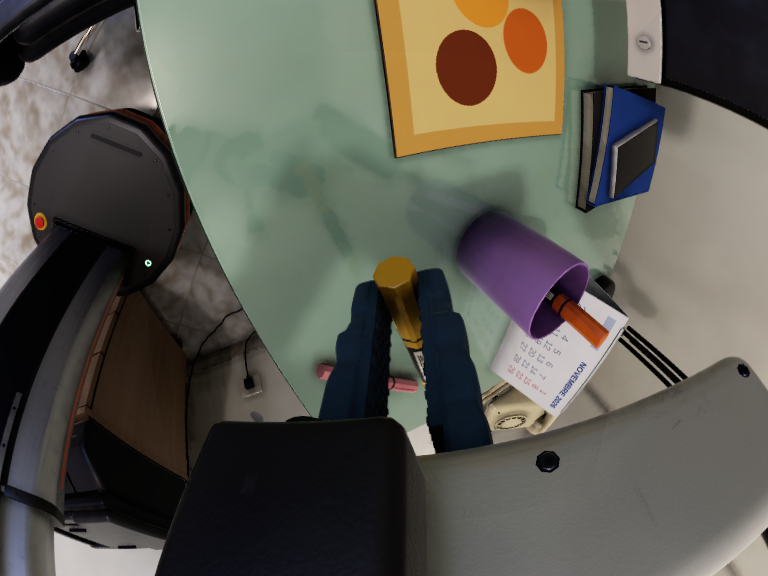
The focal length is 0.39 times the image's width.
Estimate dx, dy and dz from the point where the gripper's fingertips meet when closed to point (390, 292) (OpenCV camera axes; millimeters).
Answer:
(1, -3, -21)

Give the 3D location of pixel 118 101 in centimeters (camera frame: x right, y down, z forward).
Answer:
(-76.1, -53.5, 50.1)

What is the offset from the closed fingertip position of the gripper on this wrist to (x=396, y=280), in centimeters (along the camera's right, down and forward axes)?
(0.3, -0.7, -2.3)

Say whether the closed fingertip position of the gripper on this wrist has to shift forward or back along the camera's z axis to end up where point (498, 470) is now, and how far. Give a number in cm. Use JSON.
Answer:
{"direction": "back", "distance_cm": 9.5}

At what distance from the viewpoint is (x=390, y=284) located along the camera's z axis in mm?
114

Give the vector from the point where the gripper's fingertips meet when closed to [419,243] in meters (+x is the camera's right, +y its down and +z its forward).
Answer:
(0.028, -0.042, 0.113)

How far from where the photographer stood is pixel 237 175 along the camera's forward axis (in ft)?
0.52

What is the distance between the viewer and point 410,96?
0.17 meters

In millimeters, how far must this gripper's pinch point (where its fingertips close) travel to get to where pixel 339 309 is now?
124

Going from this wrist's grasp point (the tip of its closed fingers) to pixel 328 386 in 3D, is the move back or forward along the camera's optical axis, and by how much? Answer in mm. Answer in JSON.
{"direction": "back", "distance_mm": 54}

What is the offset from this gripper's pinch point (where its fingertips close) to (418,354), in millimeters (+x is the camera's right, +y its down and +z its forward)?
(17, 31, 22)

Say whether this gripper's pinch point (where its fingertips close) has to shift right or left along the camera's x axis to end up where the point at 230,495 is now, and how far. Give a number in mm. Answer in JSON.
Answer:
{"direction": "left", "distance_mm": 21}

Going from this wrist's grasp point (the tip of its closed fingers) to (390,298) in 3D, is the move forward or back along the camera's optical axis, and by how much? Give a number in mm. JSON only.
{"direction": "back", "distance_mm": 18}

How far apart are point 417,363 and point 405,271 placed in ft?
0.25

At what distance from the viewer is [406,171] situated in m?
0.21

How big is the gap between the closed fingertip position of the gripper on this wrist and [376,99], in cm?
12.9

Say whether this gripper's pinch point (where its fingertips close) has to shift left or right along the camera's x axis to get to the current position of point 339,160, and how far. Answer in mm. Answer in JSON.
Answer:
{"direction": "left", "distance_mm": 31}

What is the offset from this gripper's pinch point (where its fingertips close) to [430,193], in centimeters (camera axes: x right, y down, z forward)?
(3.5, -7.8, 8.9)
